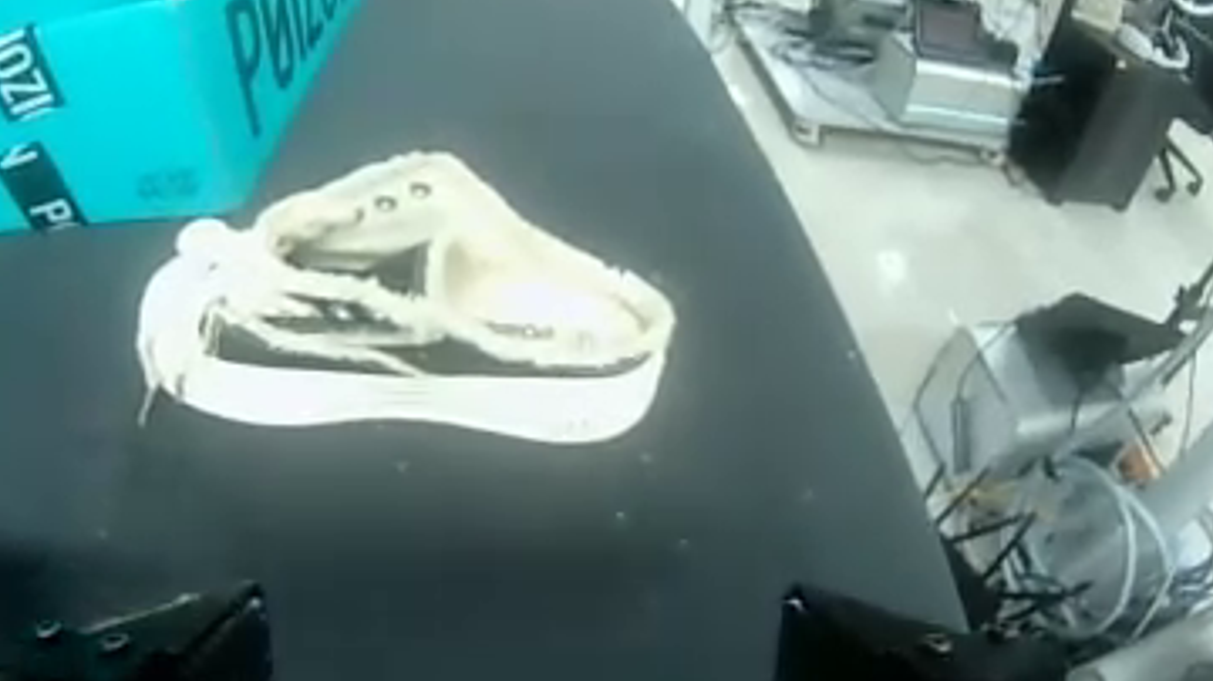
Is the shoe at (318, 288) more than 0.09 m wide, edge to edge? Yes
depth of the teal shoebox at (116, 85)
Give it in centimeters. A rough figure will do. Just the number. 36
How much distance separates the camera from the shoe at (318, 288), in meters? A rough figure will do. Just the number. 0.27
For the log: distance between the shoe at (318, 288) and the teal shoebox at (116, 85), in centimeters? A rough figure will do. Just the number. 22
